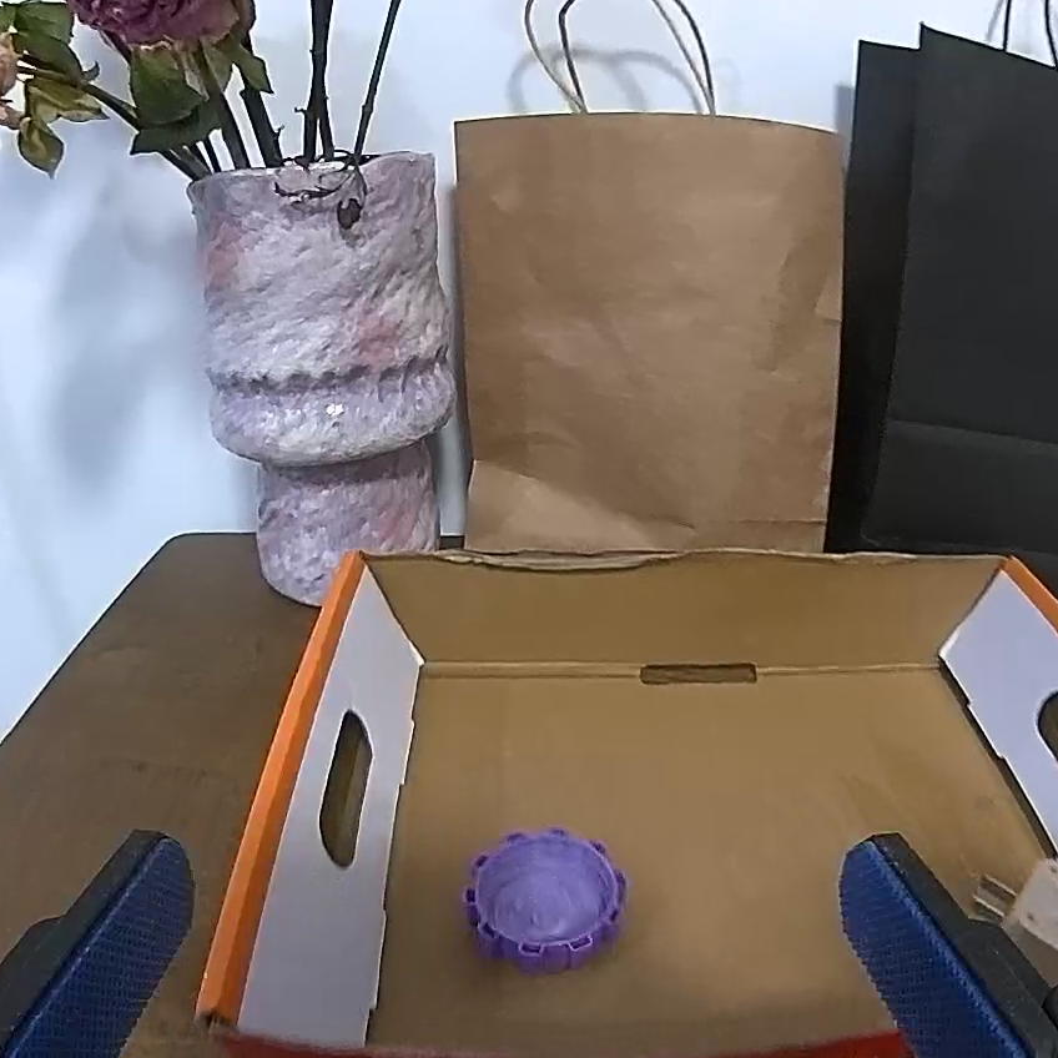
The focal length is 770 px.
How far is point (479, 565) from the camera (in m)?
0.34
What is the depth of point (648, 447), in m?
0.39
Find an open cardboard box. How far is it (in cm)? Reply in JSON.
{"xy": [321, 770], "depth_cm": 24.3}
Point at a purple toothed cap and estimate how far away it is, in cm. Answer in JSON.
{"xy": [545, 905], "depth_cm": 23.5}
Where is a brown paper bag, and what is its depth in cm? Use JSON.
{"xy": [645, 331], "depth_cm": 36.5}
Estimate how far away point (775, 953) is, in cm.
23.6
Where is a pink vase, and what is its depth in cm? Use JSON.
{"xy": [327, 368], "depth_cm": 32.7}
